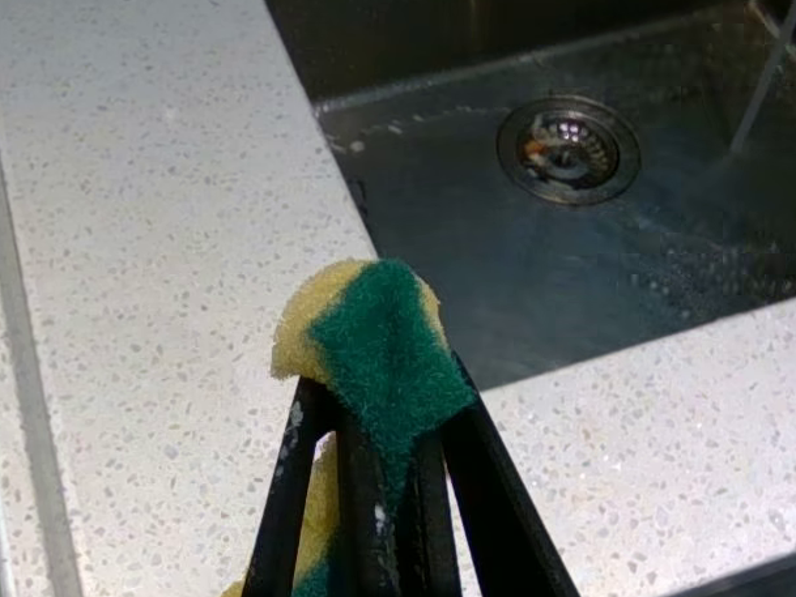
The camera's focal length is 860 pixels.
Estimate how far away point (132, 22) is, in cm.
46.6
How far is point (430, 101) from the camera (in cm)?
70.2
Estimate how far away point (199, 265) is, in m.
0.380
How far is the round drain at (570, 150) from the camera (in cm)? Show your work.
Real size ≈ 11.3 cm
Edge pixels: (498, 150), (638, 150)
Size in the image = 638 − 498 = 140 px
Distance from the camera = focal length × real size ÷ size in the image = 860 × 11.3 ÷ 140 = 69.4 cm
